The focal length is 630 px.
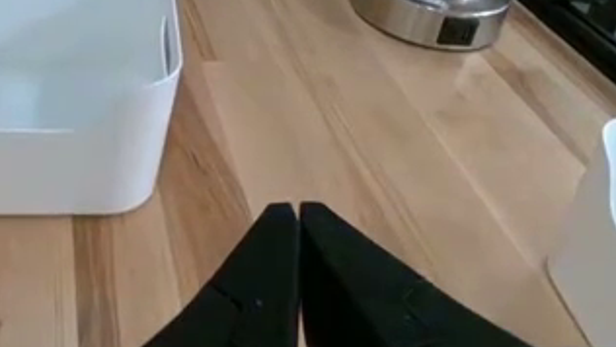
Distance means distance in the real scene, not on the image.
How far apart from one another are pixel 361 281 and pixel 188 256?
228mm

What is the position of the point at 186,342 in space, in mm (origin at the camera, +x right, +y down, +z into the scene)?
(-12, 16, 61)

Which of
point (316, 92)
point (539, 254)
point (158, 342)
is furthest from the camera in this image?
point (316, 92)

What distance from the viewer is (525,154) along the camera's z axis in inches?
16.25

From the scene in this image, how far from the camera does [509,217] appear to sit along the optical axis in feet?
1.195

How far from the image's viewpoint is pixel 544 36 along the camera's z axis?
549mm

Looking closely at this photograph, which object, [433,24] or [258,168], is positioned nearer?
[258,168]

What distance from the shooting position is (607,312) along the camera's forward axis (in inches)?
11.60

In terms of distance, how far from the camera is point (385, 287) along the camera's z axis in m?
0.075

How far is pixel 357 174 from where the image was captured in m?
0.364

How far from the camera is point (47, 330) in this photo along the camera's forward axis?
0.250 meters

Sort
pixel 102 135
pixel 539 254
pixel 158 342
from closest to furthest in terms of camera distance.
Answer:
pixel 158 342
pixel 102 135
pixel 539 254

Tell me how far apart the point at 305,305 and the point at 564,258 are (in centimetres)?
26.5

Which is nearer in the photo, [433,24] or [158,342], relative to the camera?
[158,342]

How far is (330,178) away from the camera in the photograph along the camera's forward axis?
1.172 feet

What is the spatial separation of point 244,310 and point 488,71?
1.481 feet

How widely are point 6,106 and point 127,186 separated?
4.35 inches

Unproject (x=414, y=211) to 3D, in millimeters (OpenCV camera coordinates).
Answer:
(56, 20, 351)

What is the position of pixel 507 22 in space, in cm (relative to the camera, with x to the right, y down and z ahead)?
(17.1, -13.2, 55.5)

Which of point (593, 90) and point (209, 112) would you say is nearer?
point (209, 112)

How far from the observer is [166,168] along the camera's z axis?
33.4cm

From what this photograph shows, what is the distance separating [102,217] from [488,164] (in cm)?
23.2

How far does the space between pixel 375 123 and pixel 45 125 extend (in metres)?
0.200
